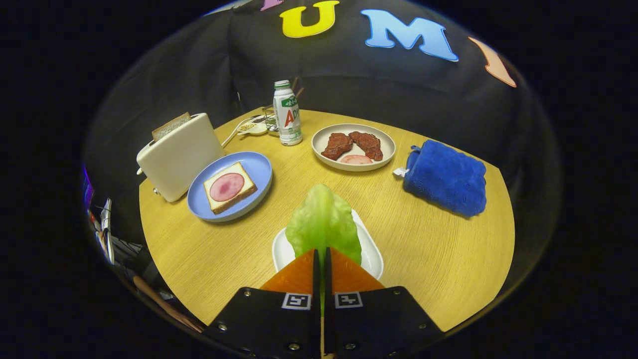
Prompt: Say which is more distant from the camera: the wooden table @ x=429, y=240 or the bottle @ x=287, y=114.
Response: bottle

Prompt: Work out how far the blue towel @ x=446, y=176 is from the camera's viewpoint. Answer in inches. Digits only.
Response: 9.5

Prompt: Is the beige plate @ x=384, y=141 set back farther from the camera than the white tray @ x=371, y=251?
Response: Yes.

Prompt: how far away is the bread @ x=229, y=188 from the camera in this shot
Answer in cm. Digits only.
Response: 28.6

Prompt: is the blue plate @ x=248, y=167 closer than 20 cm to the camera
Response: No.

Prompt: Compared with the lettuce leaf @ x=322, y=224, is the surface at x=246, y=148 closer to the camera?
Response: No.

